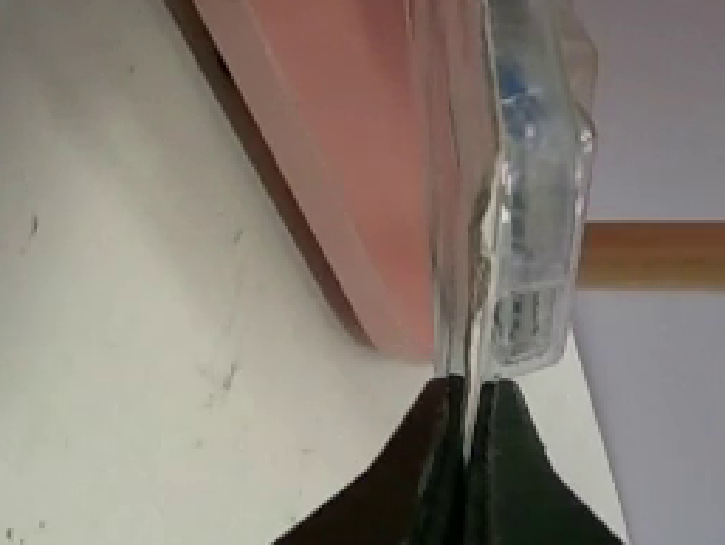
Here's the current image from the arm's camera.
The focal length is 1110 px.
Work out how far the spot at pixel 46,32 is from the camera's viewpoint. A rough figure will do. 11 in
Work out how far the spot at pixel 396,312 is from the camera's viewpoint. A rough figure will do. 16 in
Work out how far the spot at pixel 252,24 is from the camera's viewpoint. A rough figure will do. 12 in
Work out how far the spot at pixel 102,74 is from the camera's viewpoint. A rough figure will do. 11 in
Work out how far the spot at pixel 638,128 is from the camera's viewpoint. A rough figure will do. 24 in
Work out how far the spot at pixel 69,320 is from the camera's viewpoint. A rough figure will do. 11 in
